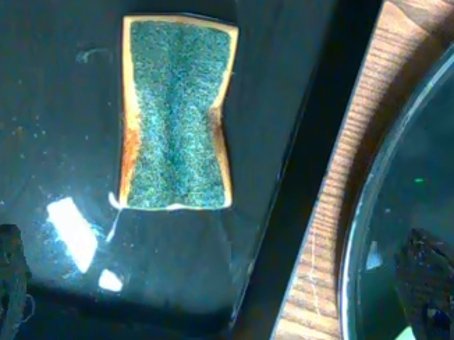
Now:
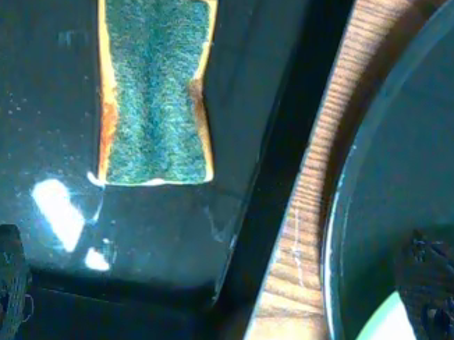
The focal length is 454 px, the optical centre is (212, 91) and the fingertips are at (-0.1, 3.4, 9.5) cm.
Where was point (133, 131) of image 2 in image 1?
[154, 157]
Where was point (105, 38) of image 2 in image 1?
[129, 66]
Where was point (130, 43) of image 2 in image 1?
[153, 72]
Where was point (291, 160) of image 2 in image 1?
[310, 184]
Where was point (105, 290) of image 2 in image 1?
[117, 312]
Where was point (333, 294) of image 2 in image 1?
[350, 323]
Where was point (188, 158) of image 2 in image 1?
[207, 184]
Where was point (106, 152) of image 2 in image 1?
[128, 176]
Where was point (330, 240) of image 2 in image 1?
[347, 267]
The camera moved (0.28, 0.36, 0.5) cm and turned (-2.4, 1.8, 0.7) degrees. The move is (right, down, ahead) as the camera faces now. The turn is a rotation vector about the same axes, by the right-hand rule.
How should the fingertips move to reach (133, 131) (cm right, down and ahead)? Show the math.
Same point in image 1: (154, 157)
Lens distortion: small
With the camera's turn undone = (154, 157) rotated by (2.4, -1.8, -0.7) degrees = (140, 139)
Disparity in y = 139 - 131 = 8 px, too small to triangulate
Estimated depth ~ 21.5 cm
Right of the camera = (x - centre x) * depth / focal length = (133 - 212) * 21.5 / 454 = -3.7 cm
Down from the camera = (y - centre y) * depth / focal length = (131 - 91) * 21.5 / 454 = 1.9 cm
From the fingertips = (right, down, depth) - fingertips = (-3.7, 1.9, 21.5) - (-0.1, 3.4, 9.5) = (-3.6, -1.5, 12.0) cm
Would the fingertips close on that exact spot? no
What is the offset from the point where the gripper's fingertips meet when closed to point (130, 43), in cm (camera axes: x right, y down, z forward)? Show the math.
Same point in image 1: (153, 72)
Lens distortion: small, but the parallax is too slight for a reliable depth
Estimated depth ~ 21.0 cm
Right of the camera = (x - centre x) * depth / focal length = (130 - 212) * 21.0 / 454 = -3.8 cm
Down from the camera = (y - centre y) * depth / focal length = (43 - 91) * 21.0 / 454 = -2.2 cm
From the fingertips = (right, down, depth) - fingertips = (-3.8, -2.2, 21.0) - (-0.1, 3.4, 9.5) = (-3.7, -5.6, 11.5) cm
Would the fingertips close on that exact spot? no
